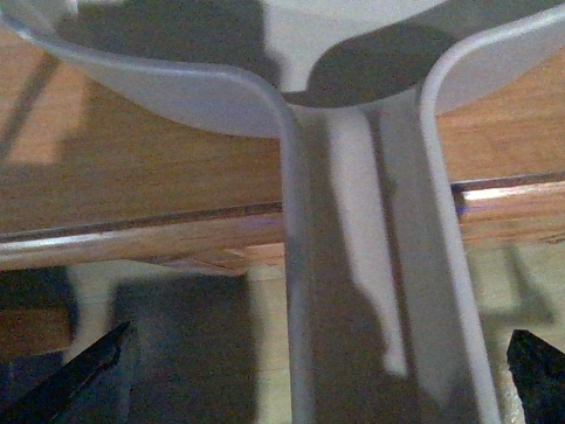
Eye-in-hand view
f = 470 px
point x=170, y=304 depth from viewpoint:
25.6 inches.
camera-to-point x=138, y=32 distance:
6.8 inches.
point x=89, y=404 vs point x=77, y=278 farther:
Point x=77, y=278.
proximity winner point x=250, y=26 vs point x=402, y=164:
Point x=402, y=164.
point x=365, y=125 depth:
4.2 inches.
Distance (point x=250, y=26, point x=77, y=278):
23.7 inches.
